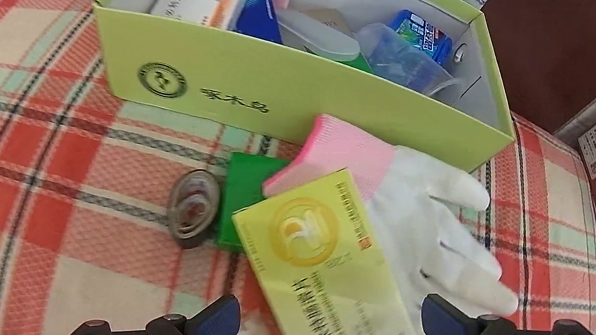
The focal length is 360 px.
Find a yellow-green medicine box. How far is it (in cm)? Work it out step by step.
Location: (331, 276)
Endpoints: (272, 312), (388, 262)
Apparent span = sqrt((388 - 272)**2 + (312 - 262)**2) = 126 px
Actual span ~ 6.6 cm
Distance = focal length * actual span / apparent span = 360 * 6.6 / 126 = 18.9 cm
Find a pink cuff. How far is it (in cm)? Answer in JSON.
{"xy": [349, 154], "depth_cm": 21.8}
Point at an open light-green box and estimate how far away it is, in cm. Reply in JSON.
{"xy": [288, 88], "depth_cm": 19.7}
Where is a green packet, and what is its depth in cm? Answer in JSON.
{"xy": [245, 195], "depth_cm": 20.6}
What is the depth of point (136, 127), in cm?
21.4
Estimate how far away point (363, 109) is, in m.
0.207
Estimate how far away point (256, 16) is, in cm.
24.0
